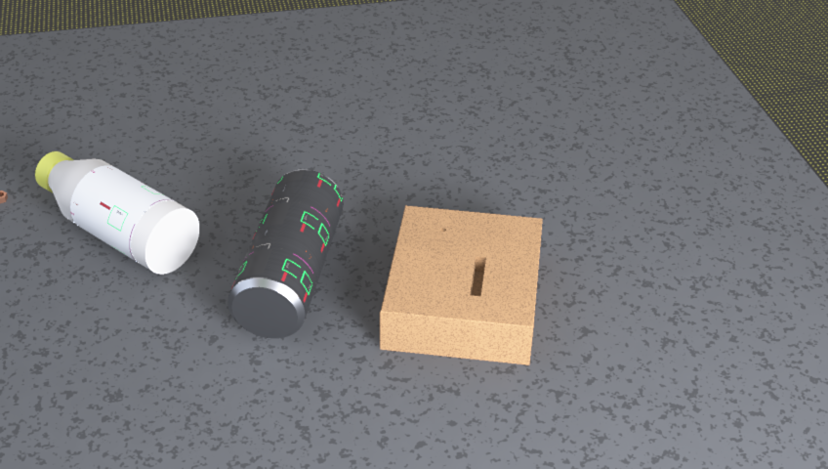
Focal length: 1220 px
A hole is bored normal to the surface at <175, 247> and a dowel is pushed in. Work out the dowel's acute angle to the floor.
0 degrees
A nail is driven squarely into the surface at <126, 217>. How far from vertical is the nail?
43 degrees
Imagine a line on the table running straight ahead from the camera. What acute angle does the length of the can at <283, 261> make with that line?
8 degrees
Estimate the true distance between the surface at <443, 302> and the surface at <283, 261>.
4.3 inches
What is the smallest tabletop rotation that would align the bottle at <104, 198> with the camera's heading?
52 degrees
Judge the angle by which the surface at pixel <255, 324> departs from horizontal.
90 degrees
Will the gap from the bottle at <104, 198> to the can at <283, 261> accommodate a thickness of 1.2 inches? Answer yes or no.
yes
